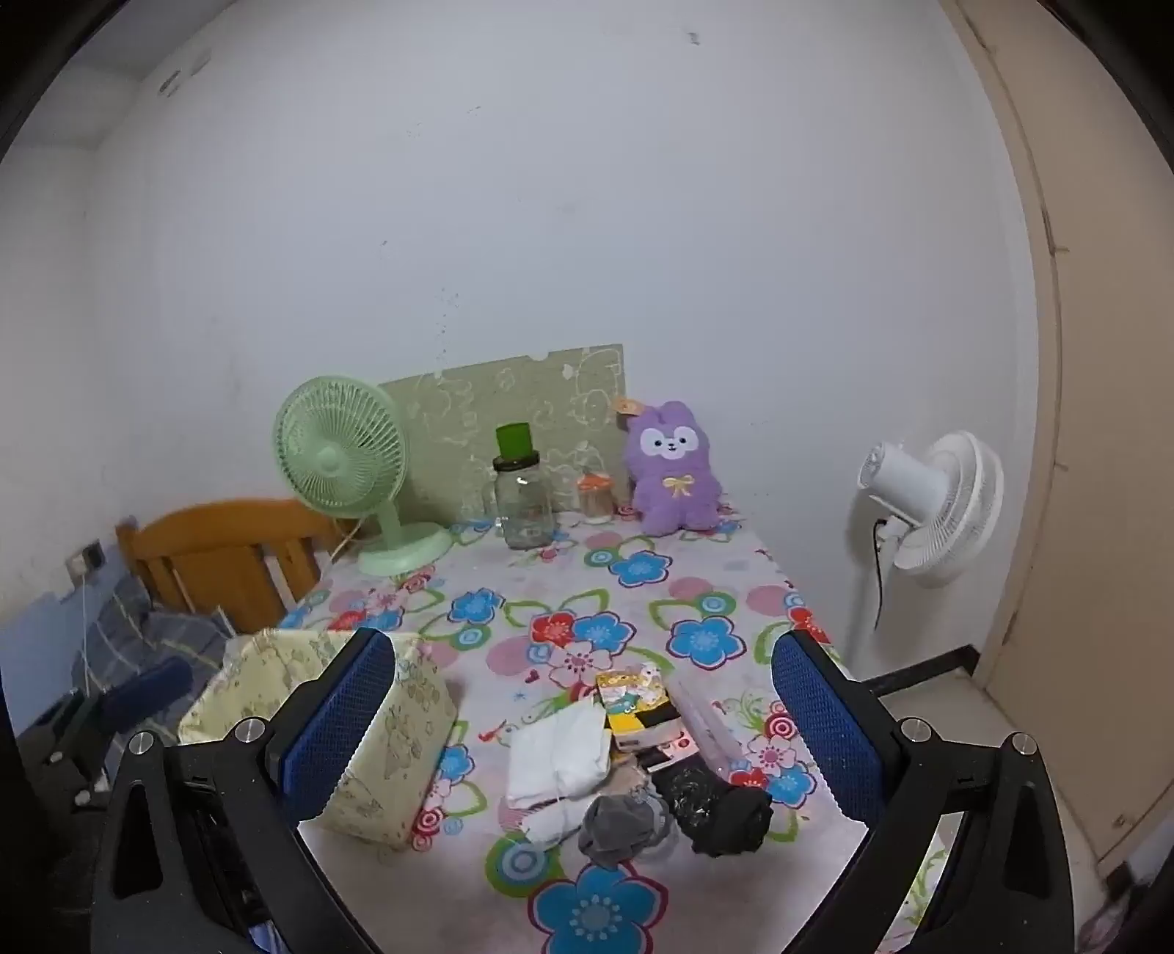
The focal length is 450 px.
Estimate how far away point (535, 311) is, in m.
0.704
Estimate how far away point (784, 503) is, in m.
0.815
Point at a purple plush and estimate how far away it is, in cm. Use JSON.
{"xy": [666, 455], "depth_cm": 67.4}
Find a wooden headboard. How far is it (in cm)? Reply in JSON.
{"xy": [202, 558], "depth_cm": 84.4}
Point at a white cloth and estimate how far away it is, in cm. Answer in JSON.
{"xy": [560, 753], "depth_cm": 27.3}
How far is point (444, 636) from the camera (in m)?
0.500
